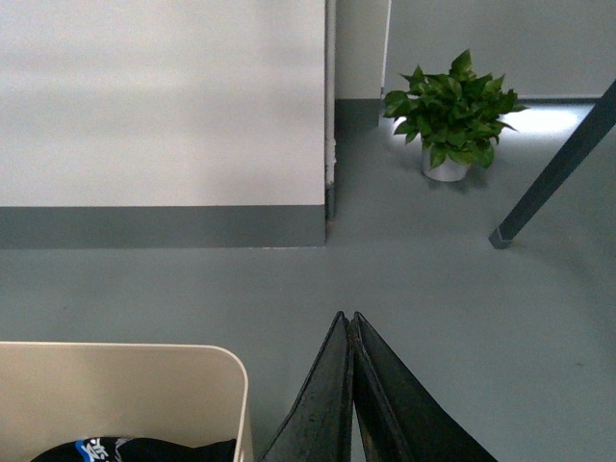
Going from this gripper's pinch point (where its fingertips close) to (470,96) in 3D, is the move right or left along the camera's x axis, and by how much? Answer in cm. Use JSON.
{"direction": "right", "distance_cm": 45.5}

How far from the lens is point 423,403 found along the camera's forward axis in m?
0.068

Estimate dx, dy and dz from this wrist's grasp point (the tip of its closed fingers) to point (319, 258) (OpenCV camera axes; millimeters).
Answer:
(17, 31, 805)

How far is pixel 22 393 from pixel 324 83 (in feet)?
2.122

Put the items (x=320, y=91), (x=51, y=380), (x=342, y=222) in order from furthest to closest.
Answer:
1. (x=342, y=222)
2. (x=320, y=91)
3. (x=51, y=380)

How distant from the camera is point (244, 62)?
676 millimetres

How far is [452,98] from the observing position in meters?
1.076

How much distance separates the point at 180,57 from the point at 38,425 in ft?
1.956

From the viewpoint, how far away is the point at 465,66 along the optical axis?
1.146 meters

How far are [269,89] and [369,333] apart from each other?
2.267 ft

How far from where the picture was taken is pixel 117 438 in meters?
0.486

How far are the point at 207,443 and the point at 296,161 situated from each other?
21.05 inches

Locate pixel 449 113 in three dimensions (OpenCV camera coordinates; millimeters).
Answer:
(397, -346, 1078)

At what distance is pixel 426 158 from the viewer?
3.897 ft

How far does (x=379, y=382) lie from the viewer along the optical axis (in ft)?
0.240

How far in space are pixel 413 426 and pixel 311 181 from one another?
0.782 m

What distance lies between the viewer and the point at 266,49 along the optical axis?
2.182 feet

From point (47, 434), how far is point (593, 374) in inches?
33.42

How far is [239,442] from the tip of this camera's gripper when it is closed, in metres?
0.257

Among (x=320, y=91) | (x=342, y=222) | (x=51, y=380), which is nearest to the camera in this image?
(x=51, y=380)

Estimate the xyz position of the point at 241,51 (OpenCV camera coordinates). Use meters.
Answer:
(-0.118, -0.322, 0.666)

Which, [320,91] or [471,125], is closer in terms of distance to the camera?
[320,91]

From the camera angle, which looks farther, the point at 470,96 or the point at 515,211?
the point at 470,96

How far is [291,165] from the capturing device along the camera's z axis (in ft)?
2.642

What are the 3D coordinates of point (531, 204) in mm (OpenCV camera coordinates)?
(464, -65, 791)

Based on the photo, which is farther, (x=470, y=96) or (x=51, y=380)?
(x=470, y=96)

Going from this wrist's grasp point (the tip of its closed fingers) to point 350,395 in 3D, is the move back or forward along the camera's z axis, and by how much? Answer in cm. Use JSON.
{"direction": "back", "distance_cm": 2.1}
